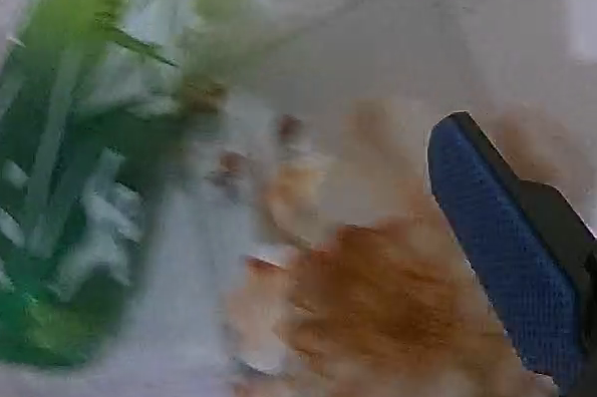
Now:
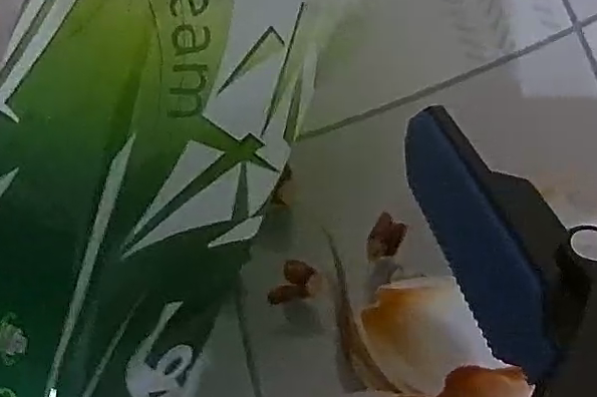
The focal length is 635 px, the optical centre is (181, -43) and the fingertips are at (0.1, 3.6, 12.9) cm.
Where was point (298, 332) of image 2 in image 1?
[230, 203]
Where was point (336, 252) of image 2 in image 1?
[253, 143]
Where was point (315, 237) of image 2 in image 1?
[240, 133]
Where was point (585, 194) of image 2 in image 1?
[439, 97]
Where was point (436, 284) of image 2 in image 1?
[327, 163]
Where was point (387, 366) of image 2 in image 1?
[291, 226]
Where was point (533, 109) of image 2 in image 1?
[391, 32]
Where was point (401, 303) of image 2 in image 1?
[301, 179]
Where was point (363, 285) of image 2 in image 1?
[273, 166]
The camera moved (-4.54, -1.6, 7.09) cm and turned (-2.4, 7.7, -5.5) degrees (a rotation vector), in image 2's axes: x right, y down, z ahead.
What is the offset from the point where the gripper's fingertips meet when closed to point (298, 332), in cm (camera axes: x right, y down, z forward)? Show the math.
In image 1: (230, 203)
Lens distortion: too large to triangulate
Depth by eye ≈ 13.0 cm
Right of the camera ≈ 2.8 cm
Down from the camera ≈ 9.0 cm
Offset = (right, down, depth) − fingertips = (2.8, 9.0, 13.0) − (0.1, 3.6, 12.9) = (2.7, 5.4, 0.1) cm
Between the fingers? no
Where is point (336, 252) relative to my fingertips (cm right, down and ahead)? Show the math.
In image 1: (253, 143)
Lens distortion: too large to triangulate
Depth by eye ≈ 13.4 cm
Right of the camera ≈ 3.6 cm
Down from the camera ≈ 6.9 cm
Offset = (right, down, depth) − fingertips = (3.6, 6.9, 13.4) − (0.1, 3.6, 12.9) = (3.5, 3.3, 0.5) cm
Between the fingers? no
